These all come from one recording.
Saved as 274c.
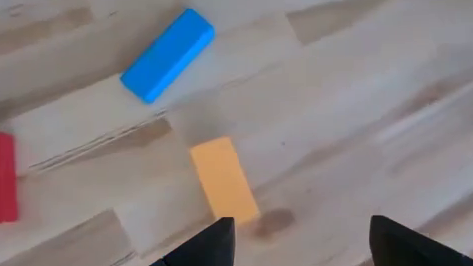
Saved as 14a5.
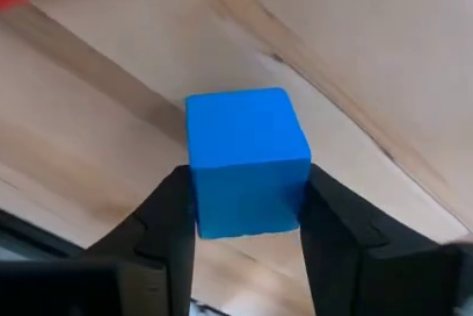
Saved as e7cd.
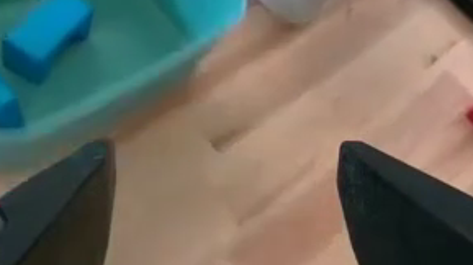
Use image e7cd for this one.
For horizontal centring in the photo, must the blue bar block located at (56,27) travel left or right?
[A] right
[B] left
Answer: A
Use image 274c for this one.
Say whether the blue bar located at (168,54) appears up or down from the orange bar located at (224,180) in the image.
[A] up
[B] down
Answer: A
